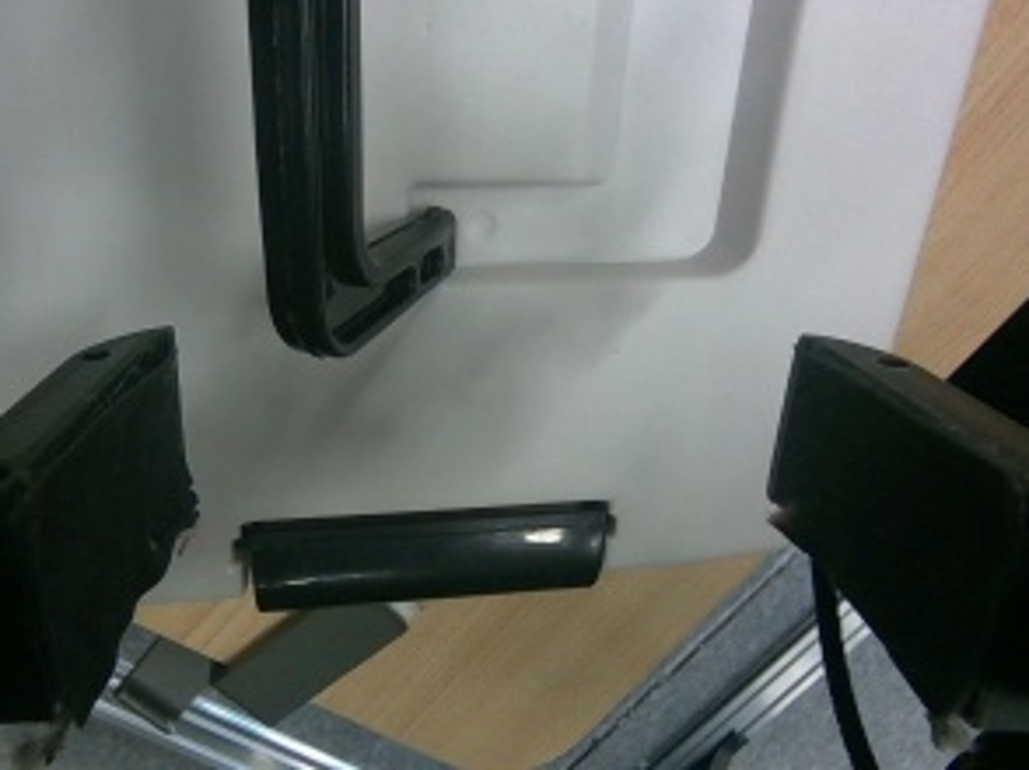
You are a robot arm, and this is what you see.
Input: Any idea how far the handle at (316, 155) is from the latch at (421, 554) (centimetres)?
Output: Around 8.6 cm, point to point.
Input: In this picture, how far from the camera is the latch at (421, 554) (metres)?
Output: Maybe 0.138 m.
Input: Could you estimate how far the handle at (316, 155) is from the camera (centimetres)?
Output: Roughly 7.4 cm.
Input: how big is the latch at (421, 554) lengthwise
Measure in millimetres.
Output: Around 66 mm long.
